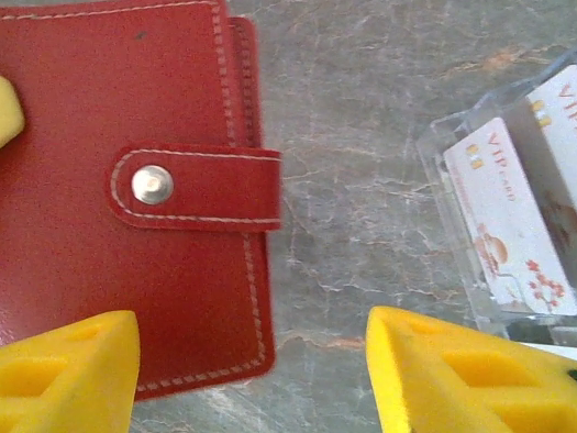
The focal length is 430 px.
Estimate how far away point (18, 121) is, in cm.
10.9
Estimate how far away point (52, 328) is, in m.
0.108
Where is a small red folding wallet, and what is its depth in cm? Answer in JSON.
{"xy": [132, 199], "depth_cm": 10.4}
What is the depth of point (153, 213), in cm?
10.4
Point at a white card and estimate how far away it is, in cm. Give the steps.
Pixel: (521, 265)
Edge pixels: (468, 136), (540, 313)
Apparent size = sqrt((540 - 468)^2 + (313 - 136)^2) = 191 px
Physical size: about 8.5 cm
Distance from the camera = focal length * physical size / apparent size = 430 * 8.5 / 191 = 19.1 cm
